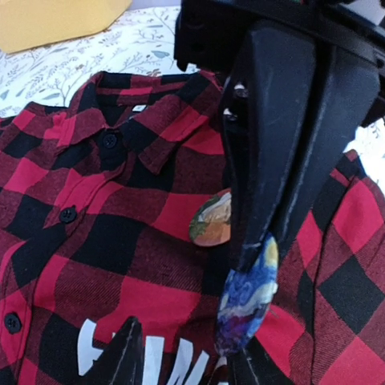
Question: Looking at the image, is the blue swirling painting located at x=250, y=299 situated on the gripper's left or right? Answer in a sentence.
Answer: Aligning the TCP with the blue swirling painting located at x=250, y=299 requires a shift to the right.

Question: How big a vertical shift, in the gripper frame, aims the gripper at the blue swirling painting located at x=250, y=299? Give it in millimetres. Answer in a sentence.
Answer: Looking through the wrist camera, the vertical separation between the gripper's forward line and the blue swirling painting located at x=250, y=299 is 30 mm up.

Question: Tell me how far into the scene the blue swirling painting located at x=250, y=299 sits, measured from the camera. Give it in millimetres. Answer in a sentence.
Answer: The estimated depth of the blue swirling painting located at x=250, y=299 from the camera is 69 mm.

